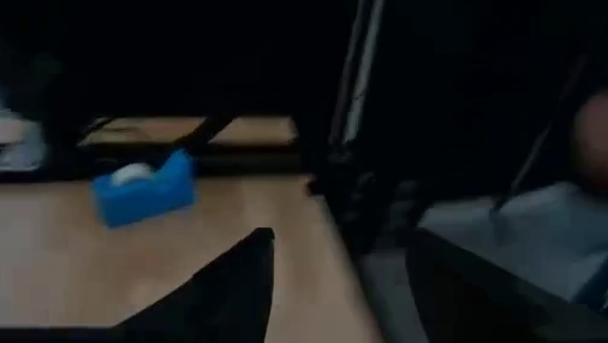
Prompt: What's the camera depth reading for the point at column 238, row 151?
A. 69 centimetres
B. 49 centimetres
C. 24 centimetres
D. 34 centimetres
Response: A

Prompt: Tell me the distance between the camera and the point at column 208, row 158.
A. 122 centimetres
B. 36 centimetres
C. 226 centimetres
D. 66 centimetres
Response: D

Prompt: Under 190 centimetres from the camera, the point at column 263, row 131?
A. No
B. Yes
Response: B

